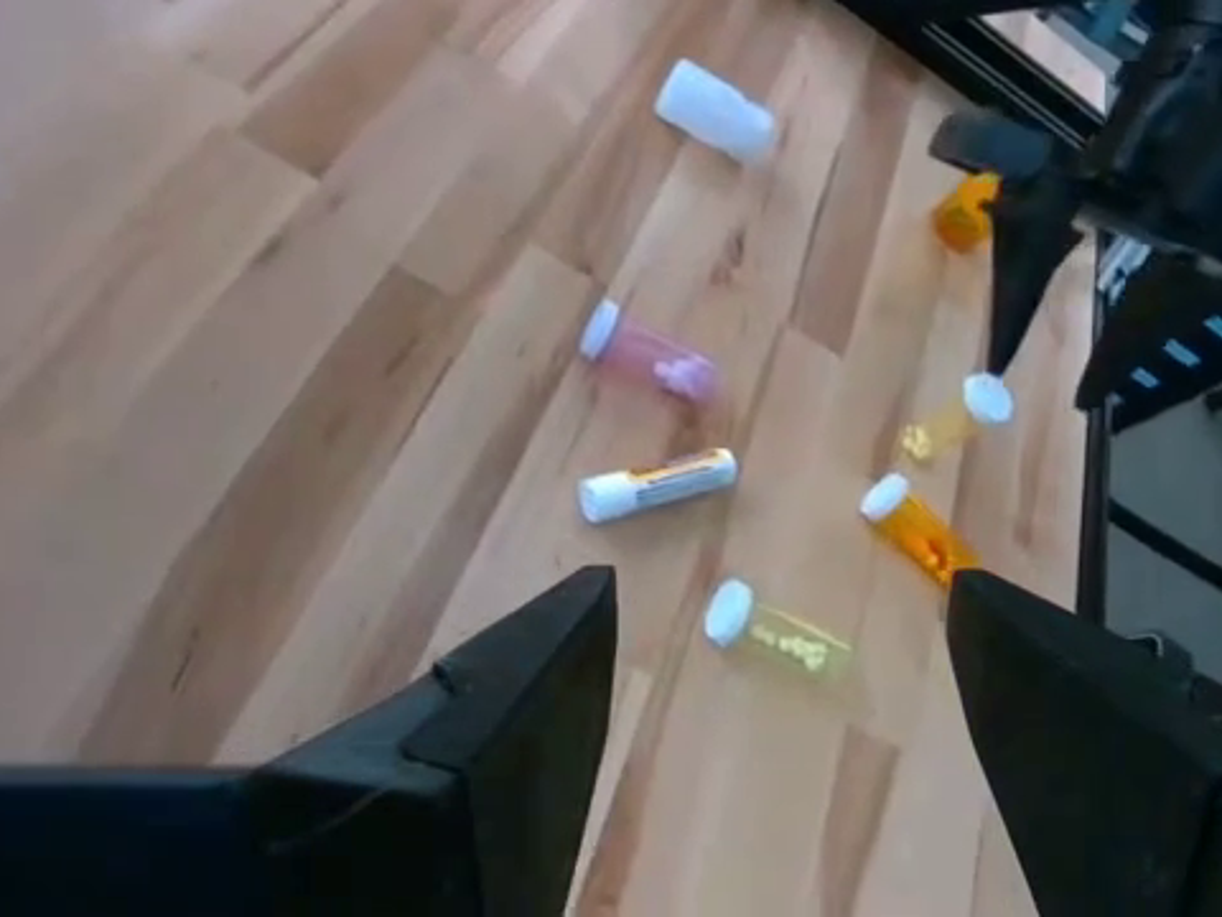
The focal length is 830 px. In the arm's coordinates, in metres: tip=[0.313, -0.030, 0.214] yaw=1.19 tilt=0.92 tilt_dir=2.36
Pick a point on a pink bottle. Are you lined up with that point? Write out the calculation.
Pink bottle: at (619, 345)
Where the gripper would land if lowered straight down: (461, 781)
Gap right in the picture: about 0.042 m
Gap up in the picture: about 0.193 m
Picture right, in the arm's axes = (cos(yaw), sin(yaw)) = (cos(1.19), sin(1.19)) = (0.372, 0.928)
Picture up, in the arm's axes = (-sin(yaw), cos(yaw)) = (-0.928, 0.372)
Move = gap right * picture right + gap up * picture up = 0.042 * (0.372, 0.928) + 0.193 * (-0.928, 0.372) = (-0.163, 0.111) m
New position = tip + move = (0.313, -0.030) + (-0.163, 0.111) = (0.150, 0.081) m
Distance to move = sqrt((-0.163)^2 + 0.111^2) = 0.197 m
Lined up (within 0.02 m)? 0.197 >= 0.02, so no
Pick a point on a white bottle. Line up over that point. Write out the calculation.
White bottle: at (703, 105)
Where the gripper would land if lowered straight down: (461, 781)
Gap right in the picture: about 0.075 m
Gap up in the picture: about 0.354 m
Picture right, in the arm's axes = (cos(yaw), sin(yaw)) = (cos(1.19), sin(1.19)) = (0.372, 0.928)
Picture up, in the arm's axes = (-sin(yaw), cos(yaw)) = (-0.928, 0.372)
Move = gap right * picture right + gap up * picture up = 0.075 * (0.372, 0.928) + 0.354 * (-0.928, 0.372) = (-0.301, 0.201) m
New position = tip + move = (0.313, -0.030) + (-0.301, 0.201) = (0.012, 0.171) m
Distance to move = sqrt((-0.301)^2 + 0.201^2) = 0.362 m
Lined up before moving (within 0.02 m)? 0.362 >= 0.02, so no
